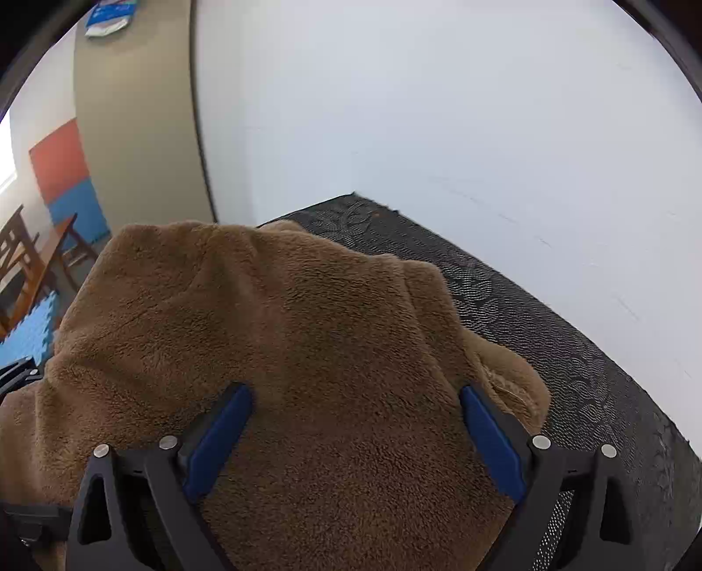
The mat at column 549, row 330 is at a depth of twenty-seven centimetres.
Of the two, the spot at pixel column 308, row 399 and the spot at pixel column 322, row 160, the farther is the spot at pixel column 322, row 160.
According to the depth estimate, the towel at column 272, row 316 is twelve centimetres from the camera.
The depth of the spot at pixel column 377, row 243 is thirty-five centimetres.
